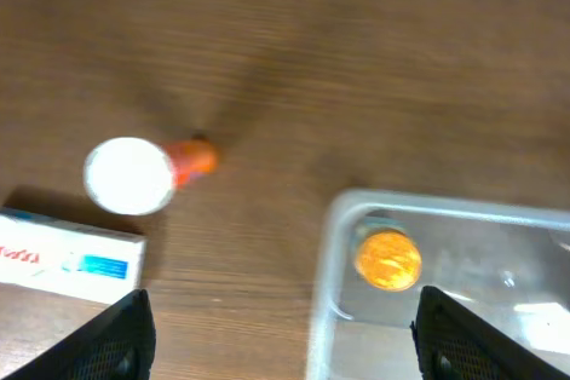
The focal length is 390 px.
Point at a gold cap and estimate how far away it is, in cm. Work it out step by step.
Location: (389, 258)
Edge pixels: (355, 260), (421, 260)
Span in the image = 421 - 355 = 66 px
True span ≈ 4.3 cm
Depth = focal length * true span / span in the image = 390 * 4.3 / 66 = 25.4 cm
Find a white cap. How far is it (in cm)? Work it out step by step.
Location: (130, 176)
Edge pixels: (129, 138), (129, 213)
Span in the image = 213 - 138 = 75 px
True span ≈ 3.4 cm
Depth = focal length * true span / span in the image = 390 * 3.4 / 75 = 17.7 cm
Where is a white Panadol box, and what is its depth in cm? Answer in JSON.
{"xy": [57, 258], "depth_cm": 28.8}
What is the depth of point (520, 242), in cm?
31.0
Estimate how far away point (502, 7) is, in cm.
29.5
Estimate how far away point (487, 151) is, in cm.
30.5
